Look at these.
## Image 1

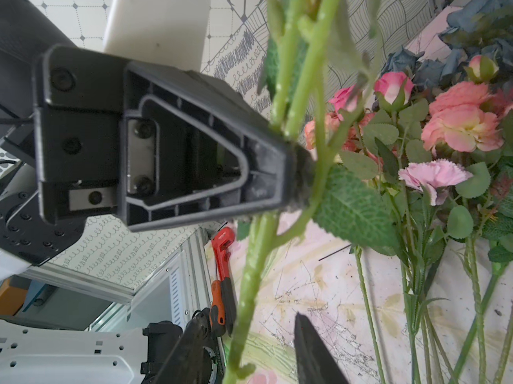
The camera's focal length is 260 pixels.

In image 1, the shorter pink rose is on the right.
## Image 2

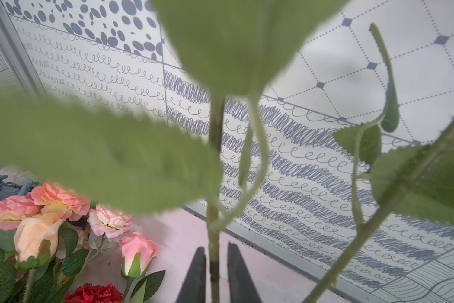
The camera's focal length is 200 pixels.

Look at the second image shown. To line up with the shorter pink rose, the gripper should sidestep left.
